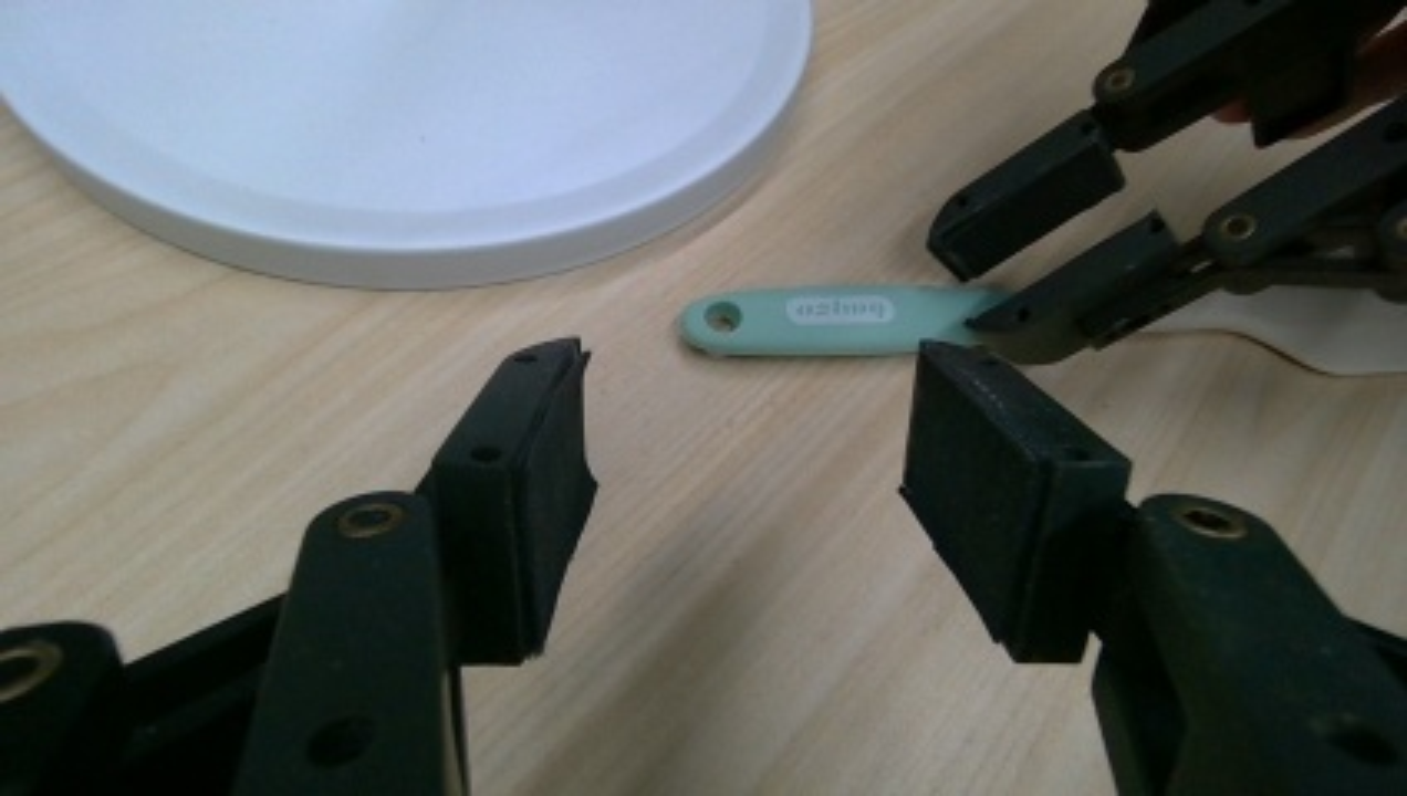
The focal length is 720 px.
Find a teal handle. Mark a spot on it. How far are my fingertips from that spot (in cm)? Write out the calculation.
Where the fingertips would meet: pixel (767, 411), depth ≈ 11.2 cm
Teal handle: pixel (837, 320), depth ≈ 15.5 cm
Ahead = object depth - fingertip depth = 15.5 - 11.2 = 4.3 cm
Right of the fingertips ≈ 1.9 cm
Down from the fingertips ≈ -1.9 cm
Straight-line distance = √(ahead² + right² + down²) = √(4.3² + 1.9² + (-1.9)²) = 5.1 cm
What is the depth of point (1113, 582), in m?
0.077
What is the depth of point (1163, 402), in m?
0.167
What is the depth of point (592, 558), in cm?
13.1
